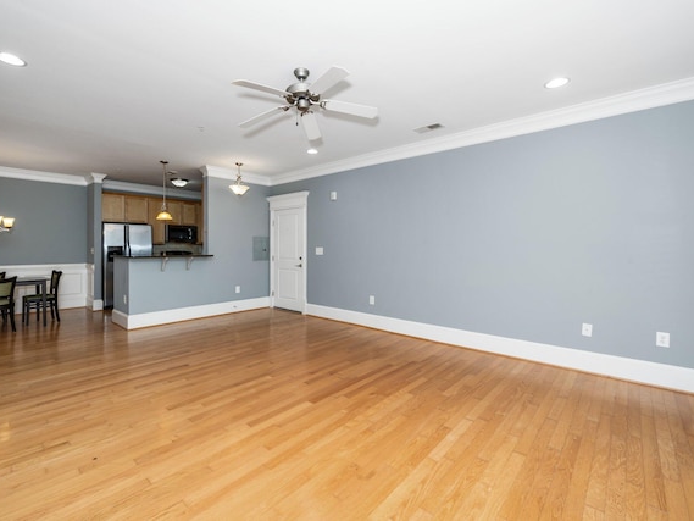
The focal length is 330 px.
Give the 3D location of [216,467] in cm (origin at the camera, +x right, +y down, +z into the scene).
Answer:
(-76, 120, 188)

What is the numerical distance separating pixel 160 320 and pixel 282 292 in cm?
221

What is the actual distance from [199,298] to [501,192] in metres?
5.02

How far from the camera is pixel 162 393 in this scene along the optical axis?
2809mm

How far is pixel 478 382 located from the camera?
10.4 ft

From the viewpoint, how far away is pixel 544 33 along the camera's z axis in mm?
2266

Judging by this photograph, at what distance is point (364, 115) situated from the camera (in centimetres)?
268

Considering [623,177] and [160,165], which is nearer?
[623,177]

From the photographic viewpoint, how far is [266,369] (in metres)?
3.41

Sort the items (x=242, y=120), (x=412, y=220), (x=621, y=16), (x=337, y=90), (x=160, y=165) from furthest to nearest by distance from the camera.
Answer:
(x=160, y=165) → (x=412, y=220) → (x=242, y=120) → (x=337, y=90) → (x=621, y=16)

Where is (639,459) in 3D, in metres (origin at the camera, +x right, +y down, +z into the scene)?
(1.78, 1.21, 2.07)

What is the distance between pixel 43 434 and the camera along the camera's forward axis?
84.6 inches

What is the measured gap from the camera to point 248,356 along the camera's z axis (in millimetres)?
3772

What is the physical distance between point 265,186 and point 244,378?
4466 millimetres

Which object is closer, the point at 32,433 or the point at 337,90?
the point at 32,433

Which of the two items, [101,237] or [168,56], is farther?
[101,237]

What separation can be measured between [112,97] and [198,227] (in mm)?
5317

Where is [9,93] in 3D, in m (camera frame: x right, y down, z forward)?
(-3.12, -1.54, 2.96)

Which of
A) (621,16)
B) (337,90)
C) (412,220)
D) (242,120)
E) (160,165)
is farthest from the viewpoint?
(160,165)

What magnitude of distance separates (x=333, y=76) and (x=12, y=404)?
349 centimetres

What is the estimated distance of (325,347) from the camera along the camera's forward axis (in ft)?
13.8

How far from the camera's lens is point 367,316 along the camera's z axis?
524cm

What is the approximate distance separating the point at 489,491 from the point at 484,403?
3.50 ft
